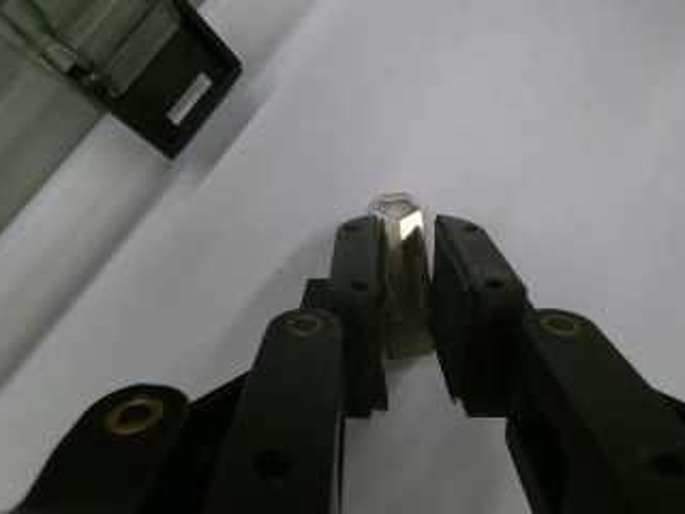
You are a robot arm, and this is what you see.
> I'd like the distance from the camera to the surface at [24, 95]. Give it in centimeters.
8.5 cm
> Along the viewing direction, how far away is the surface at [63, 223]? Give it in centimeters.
11.0 cm
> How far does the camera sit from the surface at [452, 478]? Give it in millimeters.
108 mm
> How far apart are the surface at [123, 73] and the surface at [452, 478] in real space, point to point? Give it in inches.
4.4 in
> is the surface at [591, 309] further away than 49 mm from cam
yes
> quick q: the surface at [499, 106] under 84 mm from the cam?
no
